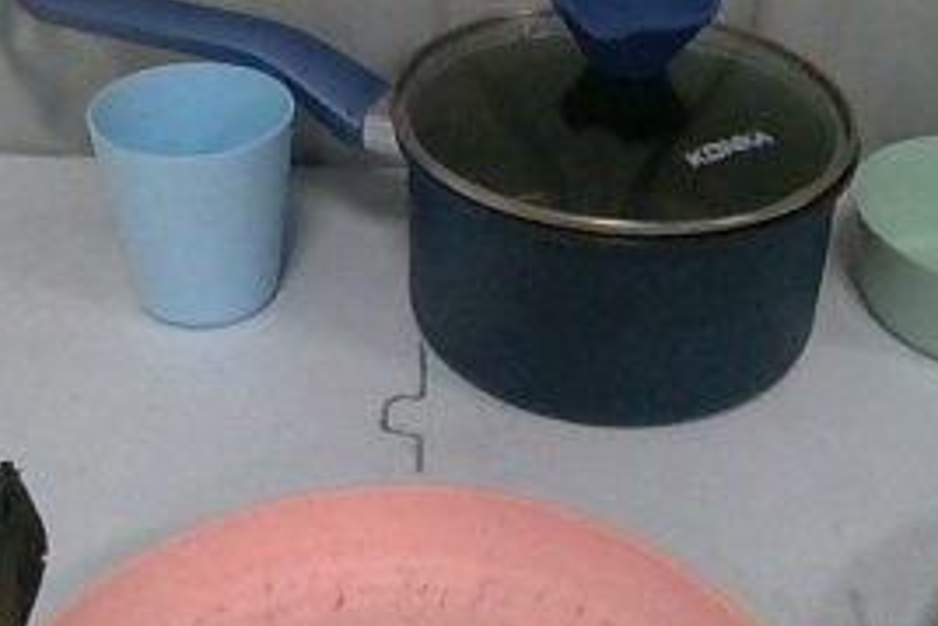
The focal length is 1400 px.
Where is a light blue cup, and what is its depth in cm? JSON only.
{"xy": [211, 243], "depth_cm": 52.6}
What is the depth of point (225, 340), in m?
0.546
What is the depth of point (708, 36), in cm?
55.8
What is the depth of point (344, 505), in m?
0.427
